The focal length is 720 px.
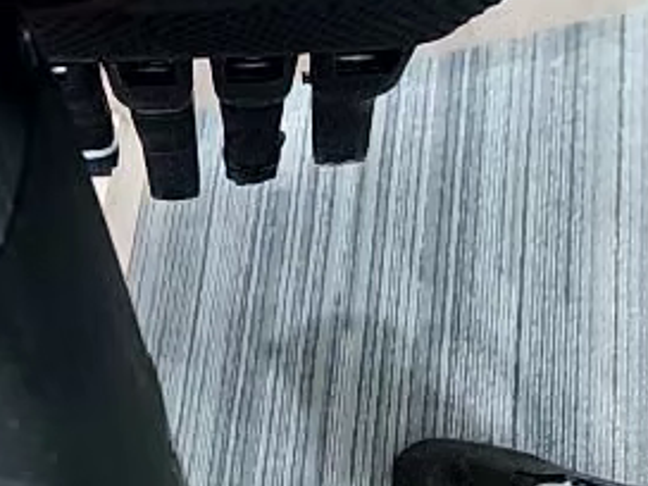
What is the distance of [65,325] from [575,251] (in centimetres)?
58.6

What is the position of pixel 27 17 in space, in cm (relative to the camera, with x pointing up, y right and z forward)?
(2.1, -2.7, 6.1)

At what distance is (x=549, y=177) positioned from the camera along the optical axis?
2.068ft

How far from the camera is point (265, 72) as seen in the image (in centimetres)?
11.1

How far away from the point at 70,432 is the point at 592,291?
0.578 m

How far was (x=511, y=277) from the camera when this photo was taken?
2.018 feet

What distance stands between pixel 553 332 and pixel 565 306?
0.072 ft

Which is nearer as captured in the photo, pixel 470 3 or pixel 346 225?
pixel 470 3

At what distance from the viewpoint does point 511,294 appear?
2.007 feet

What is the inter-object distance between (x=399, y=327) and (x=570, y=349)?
123 millimetres

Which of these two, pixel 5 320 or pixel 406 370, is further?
pixel 406 370

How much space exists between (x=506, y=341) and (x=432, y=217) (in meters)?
0.114

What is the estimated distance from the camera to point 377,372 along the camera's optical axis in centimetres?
61.2

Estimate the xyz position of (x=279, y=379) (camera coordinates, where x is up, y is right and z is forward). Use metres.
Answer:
(-0.117, -0.040, 0.624)

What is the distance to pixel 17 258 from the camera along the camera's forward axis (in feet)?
0.192

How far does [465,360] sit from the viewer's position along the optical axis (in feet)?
1.979

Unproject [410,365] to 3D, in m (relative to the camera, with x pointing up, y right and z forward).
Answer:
(-0.098, 0.065, 0.610)

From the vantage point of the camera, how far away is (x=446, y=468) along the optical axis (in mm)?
558

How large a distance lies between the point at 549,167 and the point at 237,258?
26.7cm

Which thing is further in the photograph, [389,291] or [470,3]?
[389,291]

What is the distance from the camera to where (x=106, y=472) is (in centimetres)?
7.4
